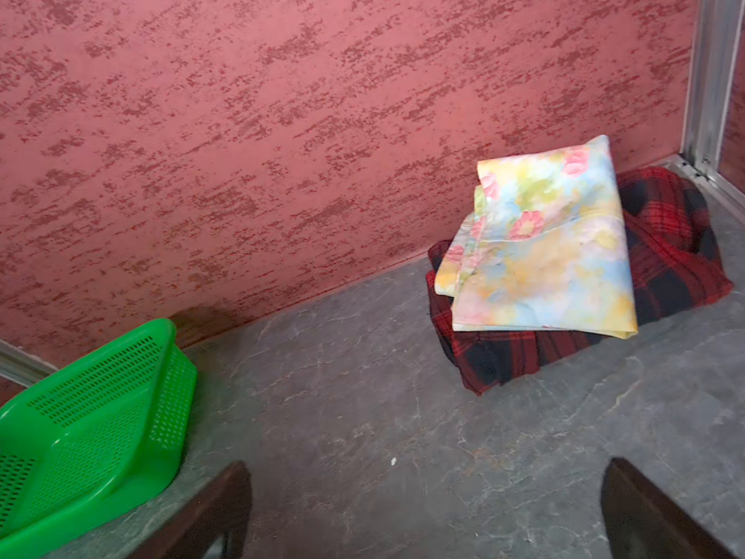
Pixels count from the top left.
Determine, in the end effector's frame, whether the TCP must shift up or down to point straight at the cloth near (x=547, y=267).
down
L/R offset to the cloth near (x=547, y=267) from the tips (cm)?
right: 13.0
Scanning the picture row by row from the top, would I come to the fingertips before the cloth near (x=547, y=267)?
no
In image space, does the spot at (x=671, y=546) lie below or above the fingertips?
below
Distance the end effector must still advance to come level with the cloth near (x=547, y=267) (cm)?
27.1
